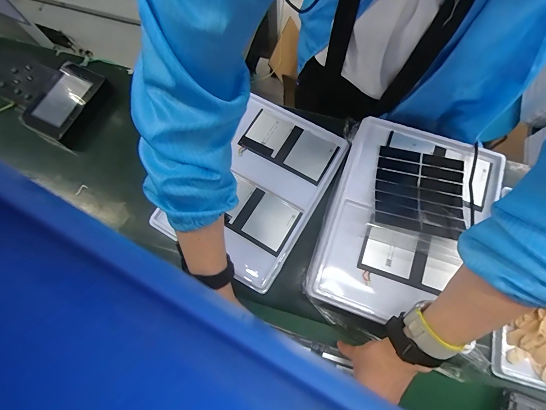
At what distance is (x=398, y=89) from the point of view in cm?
48.4

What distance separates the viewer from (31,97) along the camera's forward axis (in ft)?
2.091

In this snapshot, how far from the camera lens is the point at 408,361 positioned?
1.154 feet

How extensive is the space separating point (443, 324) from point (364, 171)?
0.265 metres

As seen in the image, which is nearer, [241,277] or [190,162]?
[190,162]

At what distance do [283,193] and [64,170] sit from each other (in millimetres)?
451

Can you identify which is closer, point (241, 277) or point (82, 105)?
point (241, 277)

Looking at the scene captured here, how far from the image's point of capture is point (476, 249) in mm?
301

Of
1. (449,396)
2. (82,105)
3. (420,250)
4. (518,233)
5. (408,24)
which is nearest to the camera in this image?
(518,233)

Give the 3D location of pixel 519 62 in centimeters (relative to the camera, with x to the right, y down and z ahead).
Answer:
(34.8, -20.1, 42.3)

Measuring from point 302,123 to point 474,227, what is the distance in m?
0.366

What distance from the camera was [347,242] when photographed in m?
0.478

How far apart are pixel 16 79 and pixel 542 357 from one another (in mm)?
1126

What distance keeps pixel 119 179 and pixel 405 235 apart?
559 mm

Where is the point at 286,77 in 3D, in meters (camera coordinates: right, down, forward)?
(0.053, -0.509, 1.203)

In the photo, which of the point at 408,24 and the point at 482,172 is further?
the point at 482,172

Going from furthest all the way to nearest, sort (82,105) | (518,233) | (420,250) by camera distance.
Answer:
(82,105)
(420,250)
(518,233)

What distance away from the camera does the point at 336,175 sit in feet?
1.880

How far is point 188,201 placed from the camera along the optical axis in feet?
1.060

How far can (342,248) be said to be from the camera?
47.5cm

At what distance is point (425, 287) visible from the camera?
447 mm

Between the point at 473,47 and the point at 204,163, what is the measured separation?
1.273 feet

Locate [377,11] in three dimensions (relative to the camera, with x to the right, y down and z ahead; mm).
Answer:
(143, -265, 411)
